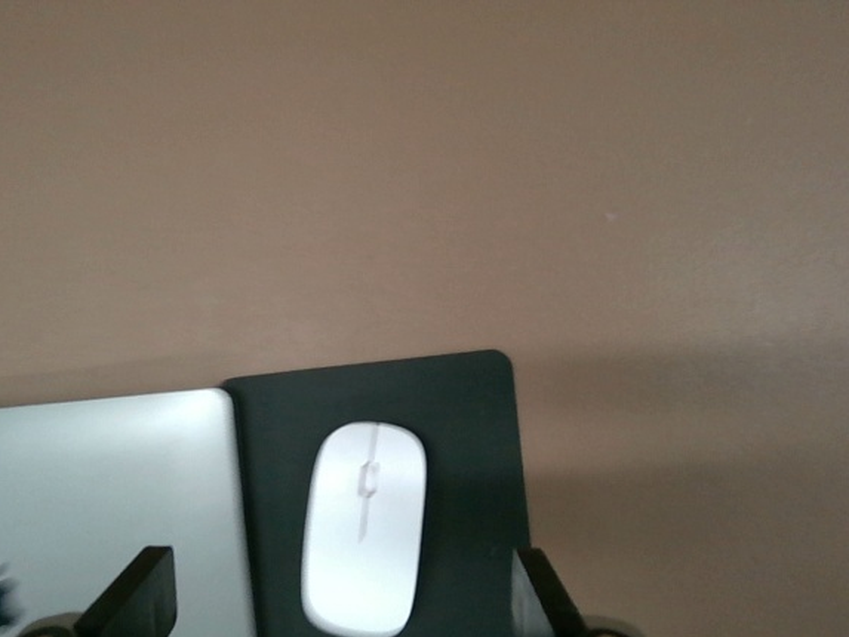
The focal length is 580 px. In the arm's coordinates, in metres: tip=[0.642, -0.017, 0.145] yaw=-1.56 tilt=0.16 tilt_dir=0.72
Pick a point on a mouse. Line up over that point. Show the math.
Mouse: at (366, 529)
Going straight down, the gripper lands at: (387, 489)
Gap right in the image: about -0.011 m
Gap up in the image: about -0.021 m
Image right, in the arm's axes = (cos(yaw), sin(yaw)) = (cos(-1.56), sin(-1.56)) = (0.011, -1.000)
Image up, in the arm's axes = (-sin(yaw), cos(yaw)) = (1.000, 0.011)
Move = gap right * image right + gap up * image up = -0.011 * (0.011, -1.000) + (-0.021) * (1.000, 0.011) = (-0.021, 0.011) m
Target = tip + move = (0.642, -0.017) + (-0.021, 0.011) = (0.621, -0.006) m
Distance to move = sqrt((-0.021)^2 + 0.011^2) = 0.024 m
Lined up to begin with (within 0.02 m)? 0.024 >= 0.02, so no
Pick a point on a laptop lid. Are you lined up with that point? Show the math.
Laptop lid: at (64, 504)
Going straight down, the gripper lands at: (387, 489)
Gap right in the image: about -0.180 m
Gap up in the image: about -0.009 m
Image right, in the arm's axes = (cos(yaw), sin(yaw)) = (cos(-1.56), sin(-1.56)) = (0.011, -1.000)
Image up, in the arm's axes = (-sin(yaw), cos(yaw)) = (1.000, 0.011)
Move = gap right * image right + gap up * image up = -0.180 * (0.011, -1.000) + (-0.009) * (1.000, 0.011) = (-0.011, 0.180) m
Target = tip + move = (0.642, -0.017) + (-0.011, 0.180) = (0.631, 0.163) m
Distance to move = sqrt((-0.011)^2 + 0.180^2) = 0.180 m
Lined up (within 0.02 m)? 0.180 >= 0.02, so no
